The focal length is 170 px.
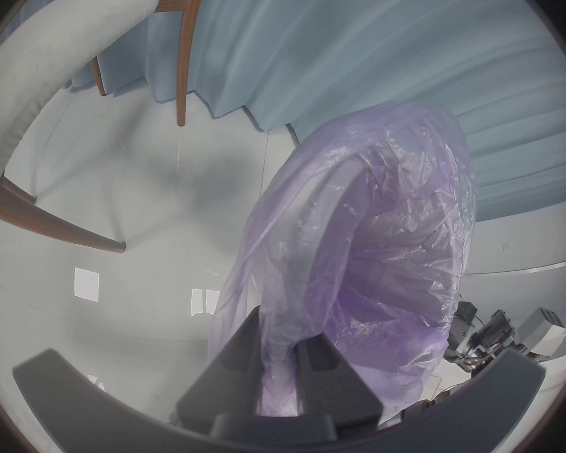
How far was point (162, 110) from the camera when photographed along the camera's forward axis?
39.3 cm

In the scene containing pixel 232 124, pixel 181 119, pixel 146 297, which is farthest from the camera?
pixel 232 124

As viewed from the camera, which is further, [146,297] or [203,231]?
[203,231]

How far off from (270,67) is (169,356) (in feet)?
2.815

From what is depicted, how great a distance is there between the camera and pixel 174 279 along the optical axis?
37.0cm

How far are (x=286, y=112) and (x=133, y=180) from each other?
521mm

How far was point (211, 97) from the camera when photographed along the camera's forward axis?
43.2 cm

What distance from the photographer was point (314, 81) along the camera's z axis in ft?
1.224

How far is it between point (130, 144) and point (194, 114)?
23.8 centimetres

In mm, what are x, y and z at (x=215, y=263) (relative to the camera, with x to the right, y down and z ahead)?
(-189, 106, 446)

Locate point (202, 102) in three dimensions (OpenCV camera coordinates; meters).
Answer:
(-0.288, -0.449, 0.477)

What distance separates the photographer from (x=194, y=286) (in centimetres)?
39.3

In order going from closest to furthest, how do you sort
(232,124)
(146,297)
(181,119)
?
(146,297) → (181,119) → (232,124)

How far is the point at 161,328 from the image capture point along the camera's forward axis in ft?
1.051

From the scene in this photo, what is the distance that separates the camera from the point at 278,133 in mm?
635

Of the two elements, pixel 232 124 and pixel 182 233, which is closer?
pixel 182 233

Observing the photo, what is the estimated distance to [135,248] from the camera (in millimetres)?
329

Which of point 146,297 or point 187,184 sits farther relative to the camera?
point 187,184

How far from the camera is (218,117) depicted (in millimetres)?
505

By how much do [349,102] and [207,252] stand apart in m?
0.629

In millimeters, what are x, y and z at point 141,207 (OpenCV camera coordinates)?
(-374, -47, 353)

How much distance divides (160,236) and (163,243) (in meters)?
0.020

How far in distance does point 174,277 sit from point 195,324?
0.136 meters
